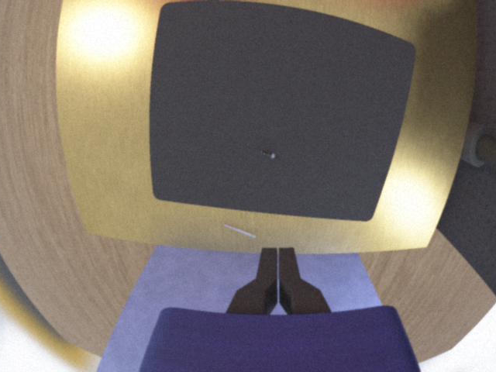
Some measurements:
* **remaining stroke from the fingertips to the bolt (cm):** 23
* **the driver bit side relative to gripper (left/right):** left
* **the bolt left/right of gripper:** left
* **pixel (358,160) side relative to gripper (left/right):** right
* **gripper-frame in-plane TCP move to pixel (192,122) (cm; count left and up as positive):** (13, 5)
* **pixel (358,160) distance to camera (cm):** 36
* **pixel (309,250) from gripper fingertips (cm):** 32
